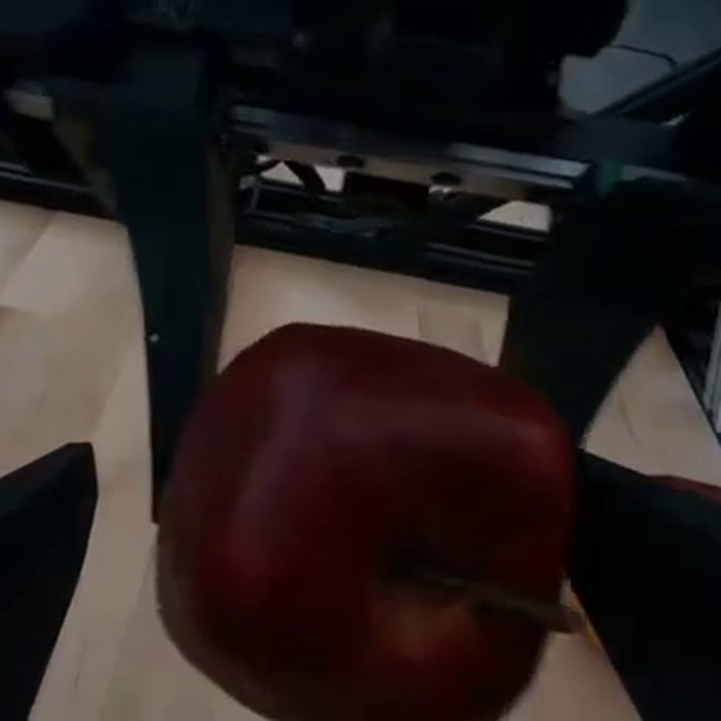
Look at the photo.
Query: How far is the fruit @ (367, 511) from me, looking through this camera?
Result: 0.084m
